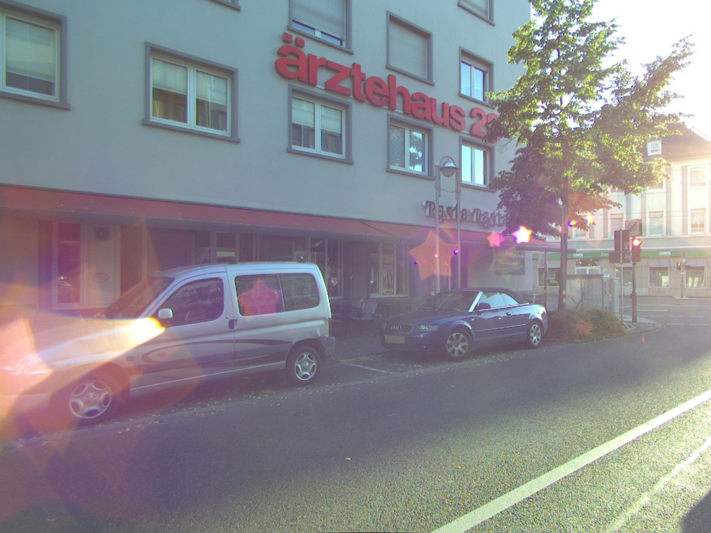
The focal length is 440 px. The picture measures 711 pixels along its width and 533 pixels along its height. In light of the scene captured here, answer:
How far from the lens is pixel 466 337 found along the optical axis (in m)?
8.38

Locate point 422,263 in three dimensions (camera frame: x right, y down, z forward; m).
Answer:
(2.20, -0.09, 14.30)

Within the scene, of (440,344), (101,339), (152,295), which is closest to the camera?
(101,339)

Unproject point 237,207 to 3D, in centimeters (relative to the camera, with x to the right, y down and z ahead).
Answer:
(-273, -133, 1030)

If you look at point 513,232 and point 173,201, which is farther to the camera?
point 513,232

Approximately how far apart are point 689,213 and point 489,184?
3243 cm

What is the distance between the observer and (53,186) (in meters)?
8.28

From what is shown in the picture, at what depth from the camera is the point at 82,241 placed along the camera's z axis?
8.89 metres

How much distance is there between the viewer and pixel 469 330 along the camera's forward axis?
8517 mm

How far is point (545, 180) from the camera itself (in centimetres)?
1267

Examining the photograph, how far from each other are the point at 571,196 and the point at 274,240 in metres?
9.35

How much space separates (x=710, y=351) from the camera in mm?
8552

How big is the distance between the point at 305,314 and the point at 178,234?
4.72 m

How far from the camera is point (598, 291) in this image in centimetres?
1364

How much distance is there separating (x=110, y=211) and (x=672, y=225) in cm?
4222

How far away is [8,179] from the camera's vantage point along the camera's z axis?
805 centimetres

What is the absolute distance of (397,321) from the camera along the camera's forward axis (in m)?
8.39

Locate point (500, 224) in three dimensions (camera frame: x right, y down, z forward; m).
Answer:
(5.60, -1.56, 16.76)

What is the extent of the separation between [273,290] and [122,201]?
14.0 ft

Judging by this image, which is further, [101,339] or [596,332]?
[596,332]

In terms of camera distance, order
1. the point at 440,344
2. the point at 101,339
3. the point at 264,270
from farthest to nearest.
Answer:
the point at 440,344 → the point at 264,270 → the point at 101,339

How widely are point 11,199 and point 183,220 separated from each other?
245cm

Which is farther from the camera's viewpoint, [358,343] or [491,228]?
[491,228]
